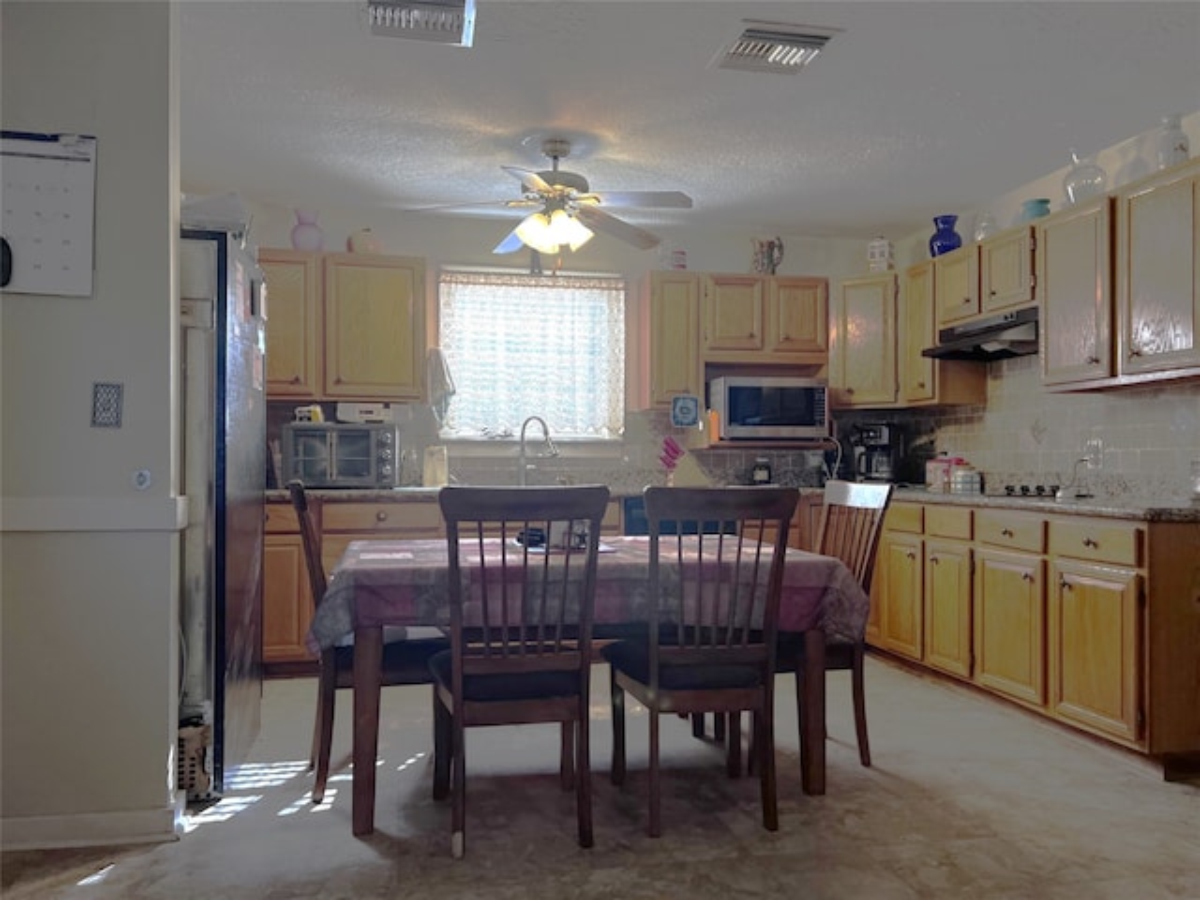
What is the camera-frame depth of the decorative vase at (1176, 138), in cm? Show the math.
Edge pixels: (1171, 115), (1175, 165)
Physical size parallel to the image plane ≈ 18.5 cm
Size in pixels = √((1175 − 1171)² + (165 − 115)²) = 50 px
Focal length ≈ 900 px
Distance = focal length × physical size ÷ size in pixels = 900 × 18.5 ÷ 50 = 333.0 cm
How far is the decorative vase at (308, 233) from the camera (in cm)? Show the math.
Edge pixels: (304, 212), (304, 251)
Physical size parallel to the image plane ≈ 20.5 cm
Size in pixels = 251 − 212 = 39 px
Distance = focal length × physical size ÷ size in pixels = 900 × 20.5 ÷ 39 = 473.1 cm
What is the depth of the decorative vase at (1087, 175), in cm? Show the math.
Edge pixels: (1075, 151), (1075, 205)
Physical size parallel to the image plane ≈ 22.2 cm
Size in pixels = 205 − 151 = 54 px
Distance = focal length × physical size ÷ size in pixels = 900 × 22.2 ÷ 54 = 370.0 cm
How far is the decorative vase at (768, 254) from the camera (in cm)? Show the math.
Edge pixels: (768, 238), (768, 275)
Physical size parallel to the image plane ≈ 21.6 cm
Size in pixels = 275 − 238 = 37 px
Distance = focal length × physical size ÷ size in pixels = 900 × 21.6 ÷ 37 = 525.4 cm
